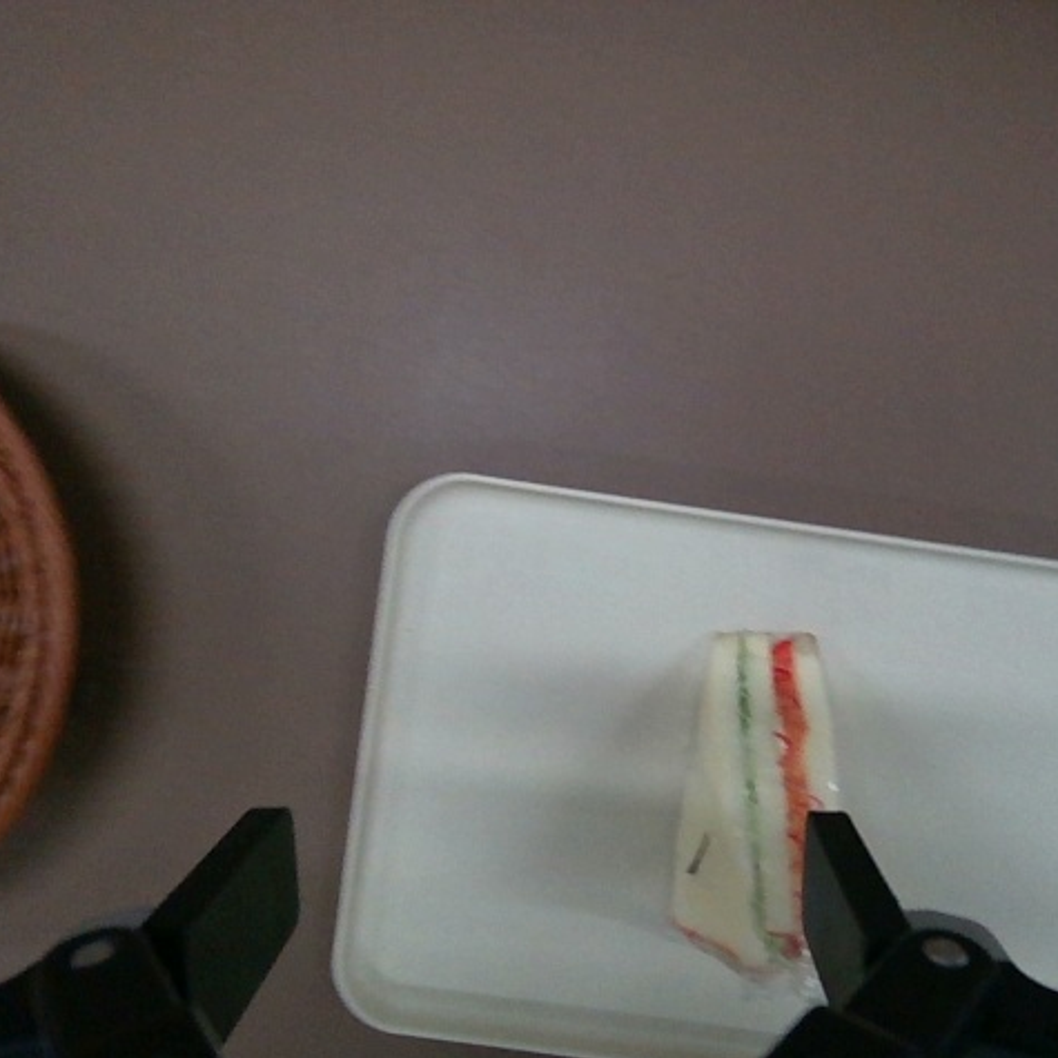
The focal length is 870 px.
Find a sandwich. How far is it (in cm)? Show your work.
Position in the image: (753, 802)
Opposite edges: (732, 964), (791, 635)
Span in pixels = √((791 - 732)² + (964 - 635)²) = 334 px
Actual span ≈ 15.8 cm
Depth = focal length · actual span / span in pixels = 870 · 15.8 / 334 = 41.2 cm
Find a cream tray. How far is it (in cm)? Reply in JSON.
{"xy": [549, 669], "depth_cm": 40.5}
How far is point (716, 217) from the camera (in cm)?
40.0
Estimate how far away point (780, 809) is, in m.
0.40
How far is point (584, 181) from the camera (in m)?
0.40
